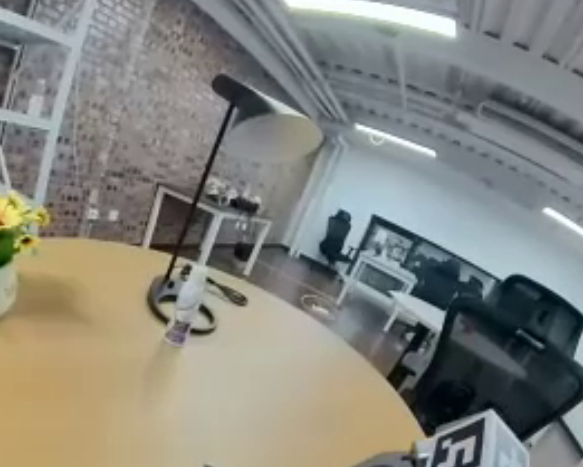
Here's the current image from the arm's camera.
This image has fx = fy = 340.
- How far is the spot at (153, 445) from me, looking through this camera?
A) 1.0ft
B) 0.2ft
C) 0.5ft
D) 0.3ft
- A)
- How far is the spot at (1, 65) from me, looking through this camera?
A) 9.7ft
B) 2.5ft
C) 4.9ft
- C)
- How far is the spot at (159, 313) from me, looking through this camera?
A) 1.9ft
B) 3.3ft
- A)
- How far is the spot at (63, 231) from me, looking through this camera?
A) 4.2ft
B) 7.5ft
- B)
- How far is the spot at (179, 150) from me, looking through this camera?
A) 22.1ft
B) 10.7ft
- B)
